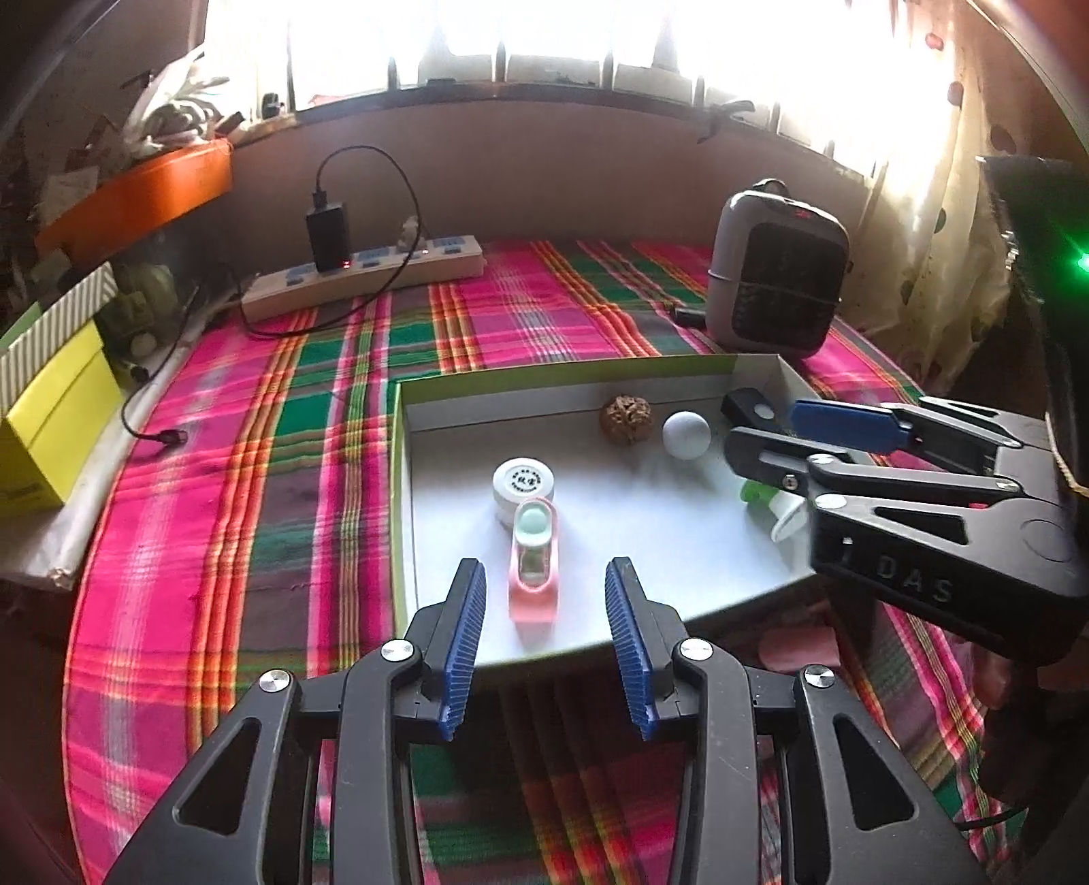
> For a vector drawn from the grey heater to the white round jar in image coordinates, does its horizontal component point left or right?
left
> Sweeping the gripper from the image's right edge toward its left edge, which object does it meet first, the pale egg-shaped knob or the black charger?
the pale egg-shaped knob
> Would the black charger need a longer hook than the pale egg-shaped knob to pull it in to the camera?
yes
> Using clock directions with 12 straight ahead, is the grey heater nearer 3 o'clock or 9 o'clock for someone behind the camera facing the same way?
3 o'clock
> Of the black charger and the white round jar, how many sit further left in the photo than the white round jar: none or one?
one
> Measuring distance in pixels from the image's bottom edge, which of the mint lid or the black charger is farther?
the black charger
